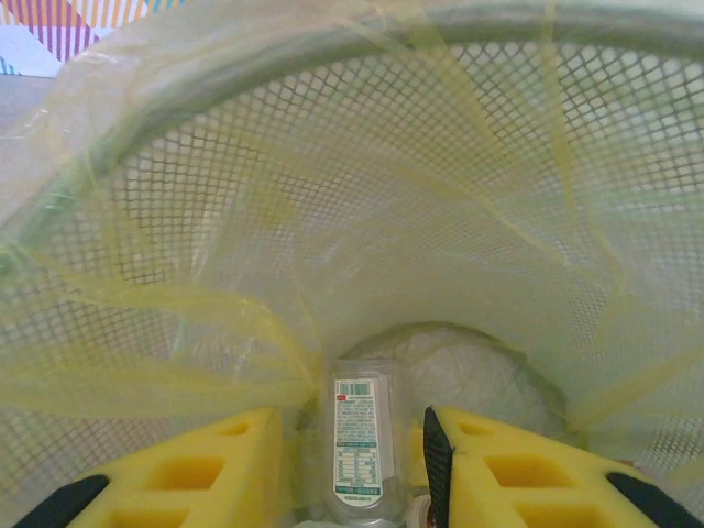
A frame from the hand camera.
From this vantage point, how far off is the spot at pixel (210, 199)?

Close to 13.4 cm.

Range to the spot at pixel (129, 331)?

It's 14.3 cm away.

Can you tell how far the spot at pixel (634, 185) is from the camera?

Somewhere near 12.8 cm.

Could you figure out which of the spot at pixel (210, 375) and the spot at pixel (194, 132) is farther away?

It would be the spot at pixel (210, 375).

